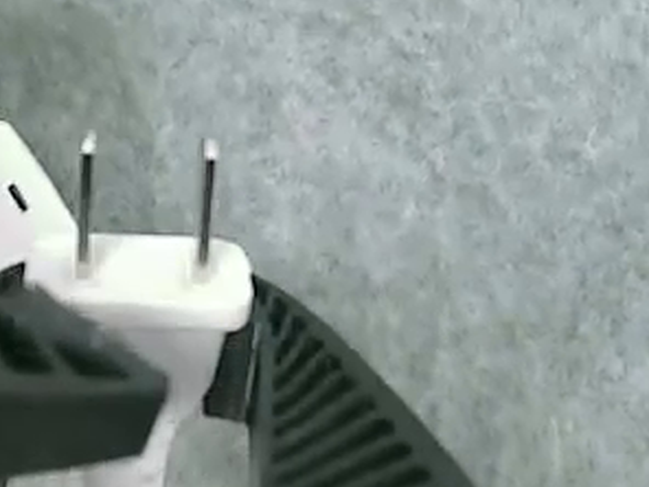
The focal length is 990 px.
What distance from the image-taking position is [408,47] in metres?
0.29

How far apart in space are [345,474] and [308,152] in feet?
0.60

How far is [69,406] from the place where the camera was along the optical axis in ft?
0.26

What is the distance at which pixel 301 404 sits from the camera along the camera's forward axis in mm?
105

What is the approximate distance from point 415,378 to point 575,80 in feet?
0.34

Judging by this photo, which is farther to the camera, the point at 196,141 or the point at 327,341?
the point at 196,141

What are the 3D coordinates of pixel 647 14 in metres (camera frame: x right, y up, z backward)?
(0.102, 0.073, -0.323)

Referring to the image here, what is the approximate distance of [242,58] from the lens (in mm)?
266

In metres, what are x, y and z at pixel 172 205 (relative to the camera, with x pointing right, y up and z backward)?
(-0.039, 0.010, -0.255)

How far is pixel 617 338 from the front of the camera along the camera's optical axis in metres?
0.31

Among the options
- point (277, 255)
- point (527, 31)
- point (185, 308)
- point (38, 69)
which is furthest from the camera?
point (527, 31)

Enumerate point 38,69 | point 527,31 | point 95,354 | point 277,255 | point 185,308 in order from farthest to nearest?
point 527,31, point 277,255, point 38,69, point 185,308, point 95,354

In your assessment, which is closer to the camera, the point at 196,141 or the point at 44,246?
the point at 44,246

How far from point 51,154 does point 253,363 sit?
5.86 inches

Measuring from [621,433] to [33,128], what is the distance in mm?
189

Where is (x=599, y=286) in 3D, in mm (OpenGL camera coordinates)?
(80, -12, -308)

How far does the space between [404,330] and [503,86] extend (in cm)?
7.9

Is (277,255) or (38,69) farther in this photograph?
(277,255)

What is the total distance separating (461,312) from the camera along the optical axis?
11.33 inches

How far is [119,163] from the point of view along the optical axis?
250 mm

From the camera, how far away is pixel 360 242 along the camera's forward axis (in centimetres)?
27.6

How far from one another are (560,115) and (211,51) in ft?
0.36

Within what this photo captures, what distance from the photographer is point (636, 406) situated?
12.17 inches
